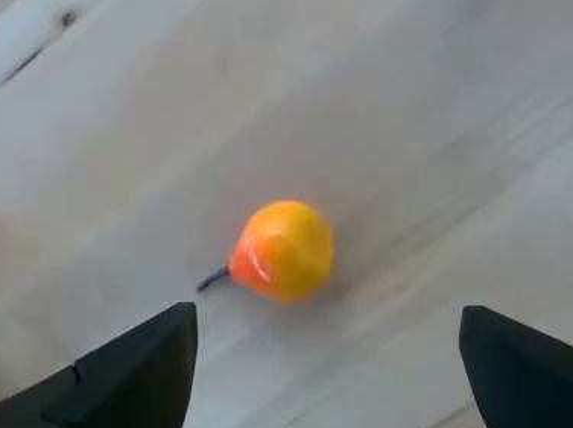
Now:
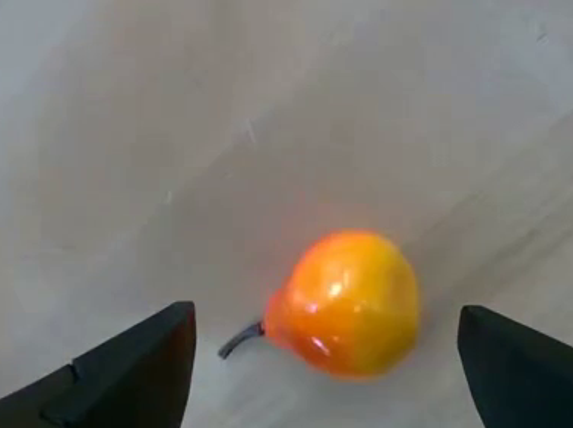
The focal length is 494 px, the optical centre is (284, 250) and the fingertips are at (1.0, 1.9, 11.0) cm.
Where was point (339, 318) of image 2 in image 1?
[276, 257]
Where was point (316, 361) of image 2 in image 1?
[259, 287]
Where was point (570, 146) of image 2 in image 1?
[452, 165]
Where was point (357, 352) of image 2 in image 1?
[288, 282]
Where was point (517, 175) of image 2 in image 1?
[414, 182]
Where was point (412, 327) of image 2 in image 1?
[325, 267]
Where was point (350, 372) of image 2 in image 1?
[281, 297]
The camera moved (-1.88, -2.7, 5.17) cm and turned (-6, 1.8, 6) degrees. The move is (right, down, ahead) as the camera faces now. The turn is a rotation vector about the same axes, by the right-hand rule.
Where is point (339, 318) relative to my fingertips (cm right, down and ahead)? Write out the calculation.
In image 1: (276, 257)
Lens distortion: small
Without the rotation = (276, 257) rotated by (6, -1.8, -6) degrees = (258, 207)
Shift in y = 207 - 318 = -111 px
Pixels from centre = 207 - 250 = -43 px
Depth = (focal length * move down - pixels from centre * move ahead) / shift = (494 * (-2.7) - (-43) * 5.17) / (-111) = (-1333.8 - (-222.31)) / (-111) = -1111.49 / (-111) = 10.0 cm
Right of the camera = (x - centre x) * depth / focal length = (339 - 284) * 10.0 / 494 = 1.1 cm
Down from the camera = (y - centre y) * depth / focal length = (318 - 250) * 10.0 / 494 = 1.4 cm
Offset = (right, down, depth) - fingertips = (1.1, 1.4, 10.0) - (1.0, 1.9, 11.0) = (0.1, -0.5, -1.0) cm
Between the fingers? yes
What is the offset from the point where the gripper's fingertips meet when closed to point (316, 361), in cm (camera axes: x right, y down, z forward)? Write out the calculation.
In image 1: (259, 287)
Lens distortion: small
Without the rotation = (259, 287) rotated by (6, -1.8, -6) degrees = (245, 239)
Shift in y = 239 - 361 = -122 px
Pixels from centre = 239 - 250 = -11 px
Depth = (focal length * move down - pixels from centre * move ahead) / shift = (494 * (-2.7) - (-11) * 5.17) / (-122) = (-1333.8 - (-56.87)) / (-122) = -1276.93 / (-122) = 10.5 cm
Right of the camera = (x - centre x) * depth / focal length = (316 - 284) * 10.5 / 494 = 0.7 cm
Down from the camera = (y - centre y) * depth / focal length = (361 - 250) * 10.5 / 494 = 2.4 cm
Offset = (right, down, depth) - fingertips = (0.7, 2.4, 10.5) - (1.0, 1.9, 11.0) = (-0.3, 0.5, -0.5) cm
Between the fingers? yes
